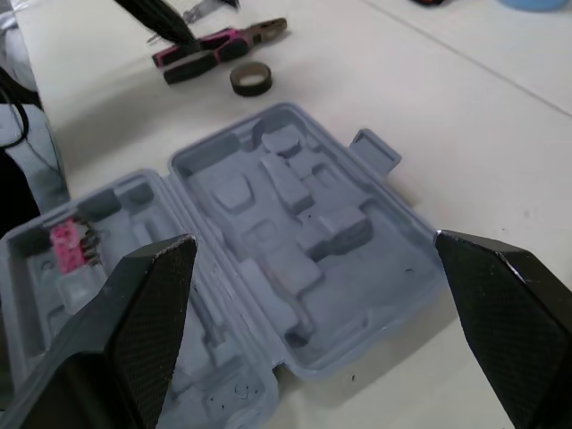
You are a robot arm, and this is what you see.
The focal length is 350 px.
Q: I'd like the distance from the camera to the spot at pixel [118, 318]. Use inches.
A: Close to 2.3 in.
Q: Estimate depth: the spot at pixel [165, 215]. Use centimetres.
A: I'd estimate 25.4 cm.
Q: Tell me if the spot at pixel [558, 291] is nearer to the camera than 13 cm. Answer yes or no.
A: Yes.
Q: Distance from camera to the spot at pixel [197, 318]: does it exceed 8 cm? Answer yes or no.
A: Yes.
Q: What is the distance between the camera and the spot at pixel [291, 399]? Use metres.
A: Roughly 0.187 m from the viewpoint.
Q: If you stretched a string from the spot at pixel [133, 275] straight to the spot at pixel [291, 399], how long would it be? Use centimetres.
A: I'd say 15.0 cm.
